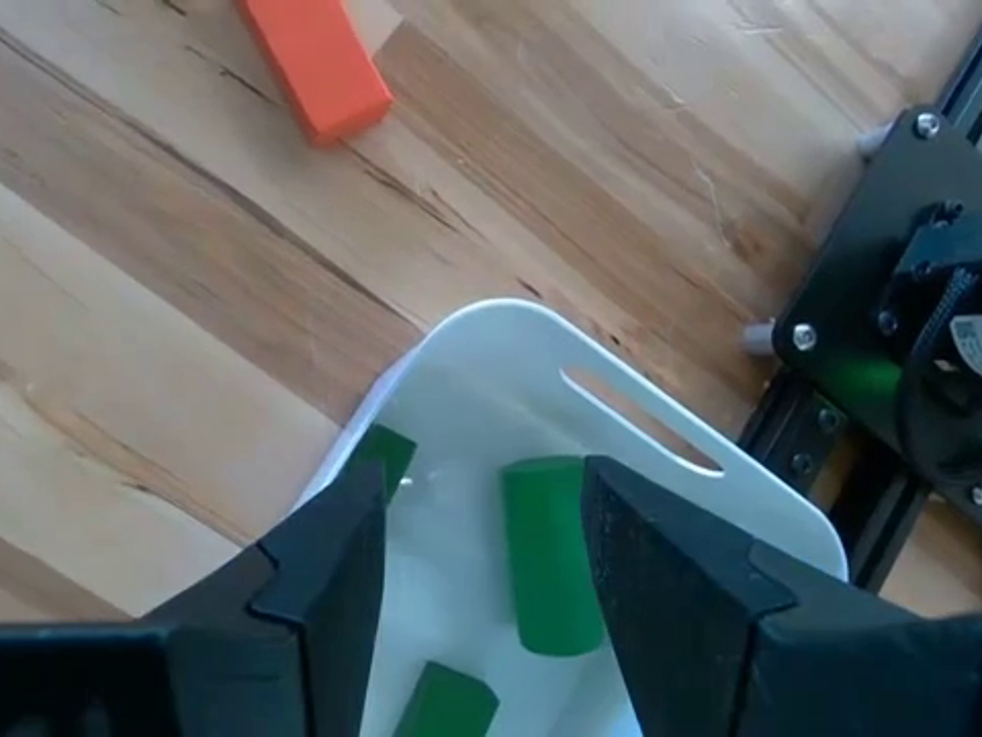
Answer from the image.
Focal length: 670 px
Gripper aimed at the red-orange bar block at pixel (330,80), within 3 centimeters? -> no
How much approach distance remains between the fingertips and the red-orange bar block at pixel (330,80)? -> The red-orange bar block at pixel (330,80): 0.142 meters.
